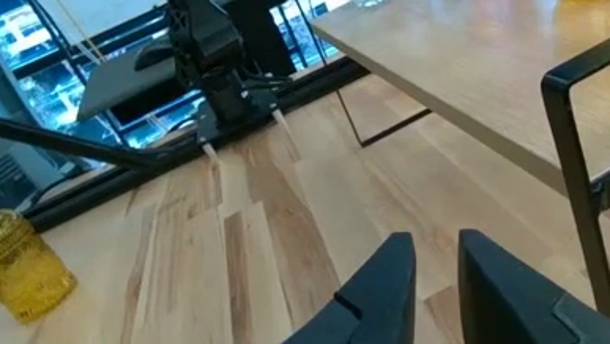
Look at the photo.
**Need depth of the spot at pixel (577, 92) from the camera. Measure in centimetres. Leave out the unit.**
18

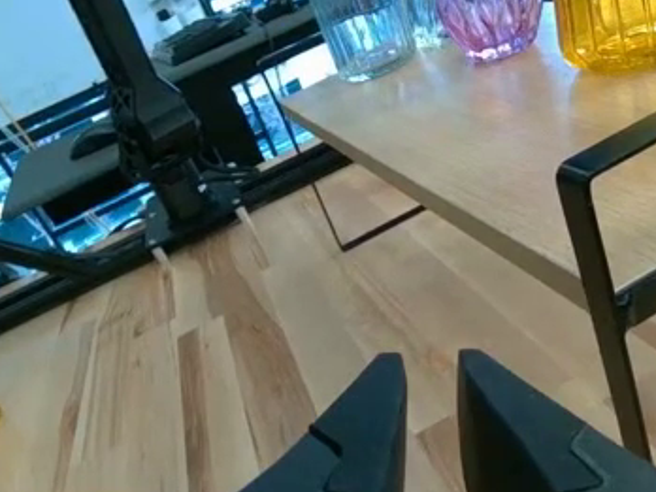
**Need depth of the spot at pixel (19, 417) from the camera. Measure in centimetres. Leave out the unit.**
53

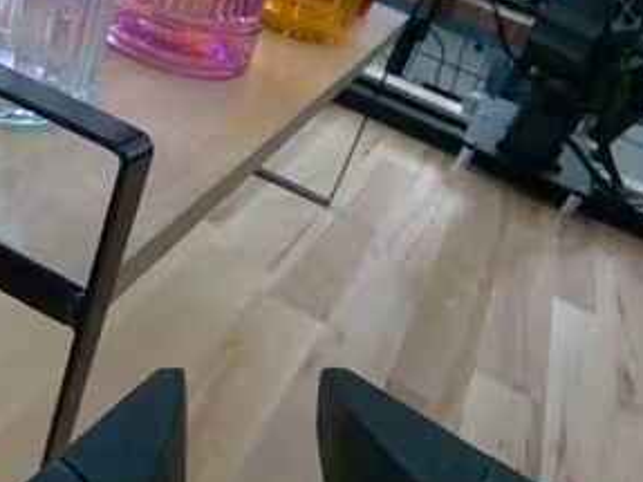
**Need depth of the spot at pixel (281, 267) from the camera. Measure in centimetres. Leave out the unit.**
46

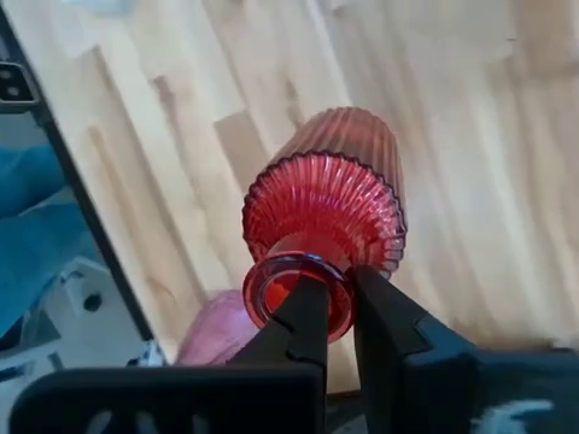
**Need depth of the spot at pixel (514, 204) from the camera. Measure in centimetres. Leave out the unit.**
31

